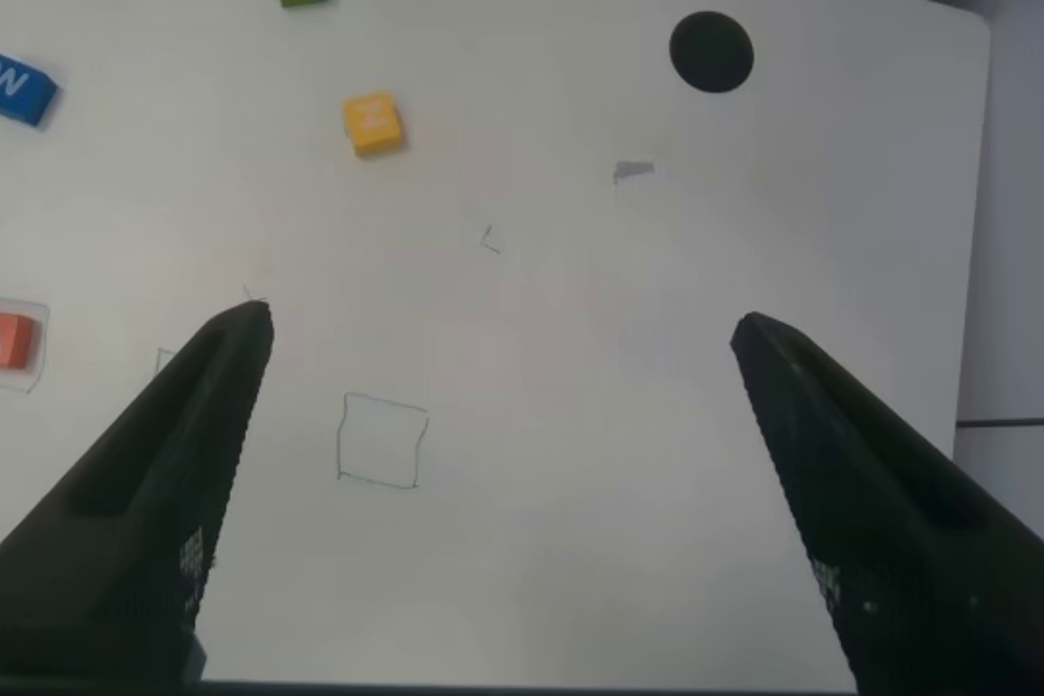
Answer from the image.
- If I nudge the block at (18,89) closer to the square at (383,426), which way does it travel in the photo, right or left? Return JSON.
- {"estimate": "right"}
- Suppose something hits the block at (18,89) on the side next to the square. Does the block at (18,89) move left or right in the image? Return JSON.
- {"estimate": "left"}
